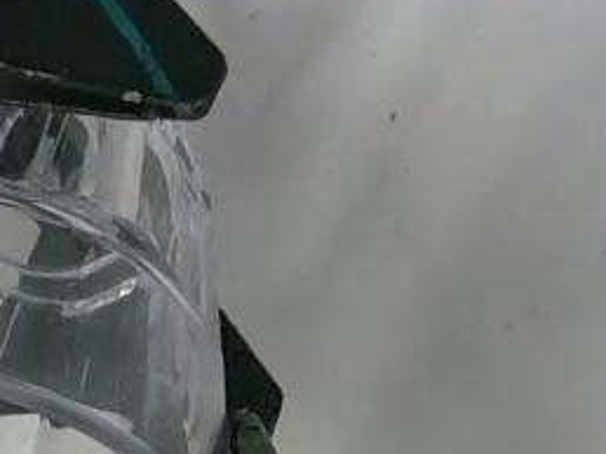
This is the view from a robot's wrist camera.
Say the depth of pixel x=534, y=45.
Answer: About 12.3 inches.
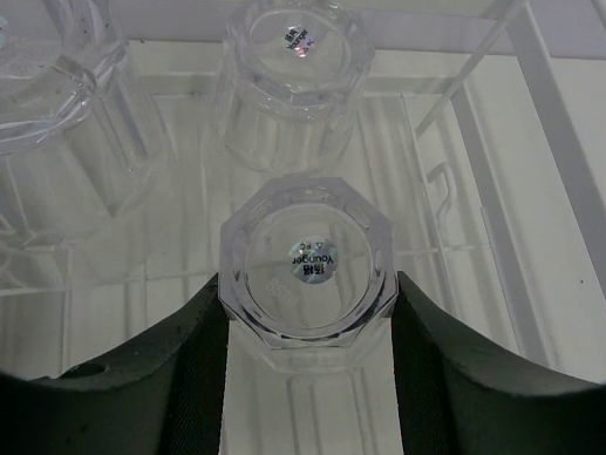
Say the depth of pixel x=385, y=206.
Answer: About 10.3 inches.
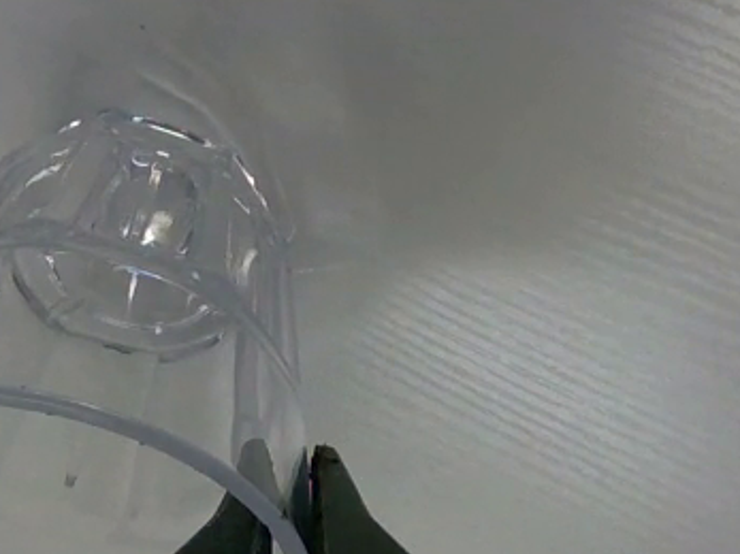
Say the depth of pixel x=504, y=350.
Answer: About 7.3 inches.
